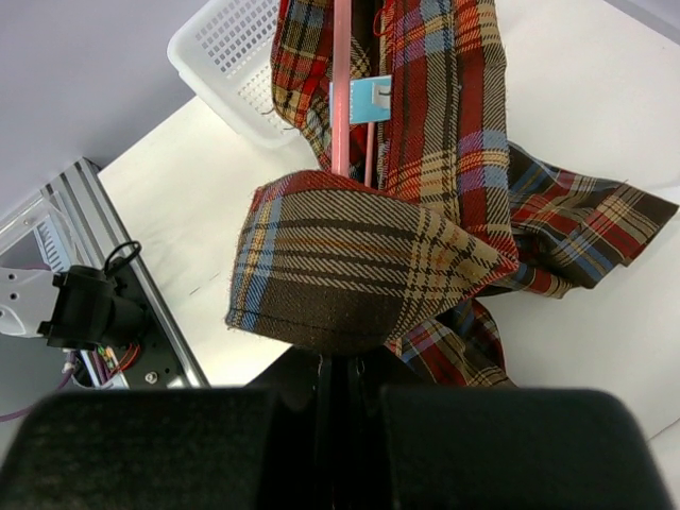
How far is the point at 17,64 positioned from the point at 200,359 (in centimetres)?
44.7

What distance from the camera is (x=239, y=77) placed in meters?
0.643

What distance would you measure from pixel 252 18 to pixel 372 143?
1.861ft

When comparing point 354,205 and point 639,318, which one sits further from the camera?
point 639,318

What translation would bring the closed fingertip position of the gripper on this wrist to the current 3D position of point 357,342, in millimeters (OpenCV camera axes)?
(5, 0, -54)

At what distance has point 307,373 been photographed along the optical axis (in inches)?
3.42

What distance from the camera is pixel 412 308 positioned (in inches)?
3.78

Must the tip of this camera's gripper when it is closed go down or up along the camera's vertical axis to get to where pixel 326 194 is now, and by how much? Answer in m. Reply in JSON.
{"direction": "up", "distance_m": 0.035}

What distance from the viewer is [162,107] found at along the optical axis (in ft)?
2.278

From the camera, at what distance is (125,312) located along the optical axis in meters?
0.507

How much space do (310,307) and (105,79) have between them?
2.219 feet

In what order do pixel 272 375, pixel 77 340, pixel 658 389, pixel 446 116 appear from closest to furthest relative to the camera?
pixel 272 375
pixel 446 116
pixel 658 389
pixel 77 340

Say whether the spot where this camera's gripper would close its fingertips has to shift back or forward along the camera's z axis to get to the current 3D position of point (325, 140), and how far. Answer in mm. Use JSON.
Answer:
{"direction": "forward", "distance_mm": 55}

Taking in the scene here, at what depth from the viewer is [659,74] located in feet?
1.623

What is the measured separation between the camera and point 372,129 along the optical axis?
0.160 meters

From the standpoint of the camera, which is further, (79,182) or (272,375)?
(79,182)

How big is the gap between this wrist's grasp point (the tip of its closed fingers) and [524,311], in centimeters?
36.0

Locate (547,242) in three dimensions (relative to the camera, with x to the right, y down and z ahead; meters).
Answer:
(0.196, -0.016, 0.398)

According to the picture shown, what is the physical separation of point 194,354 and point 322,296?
483 millimetres

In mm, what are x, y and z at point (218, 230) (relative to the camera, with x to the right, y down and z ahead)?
(-174, -41, 574)

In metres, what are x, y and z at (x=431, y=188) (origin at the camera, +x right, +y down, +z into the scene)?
(0.028, -0.022, 0.131)

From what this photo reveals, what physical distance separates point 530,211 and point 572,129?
0.162 m

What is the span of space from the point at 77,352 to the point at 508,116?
65.6 centimetres

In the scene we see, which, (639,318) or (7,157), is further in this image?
(7,157)

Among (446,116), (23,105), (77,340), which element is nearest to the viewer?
(446,116)

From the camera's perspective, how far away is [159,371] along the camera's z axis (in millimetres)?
519

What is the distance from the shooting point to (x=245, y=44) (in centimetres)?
63.3
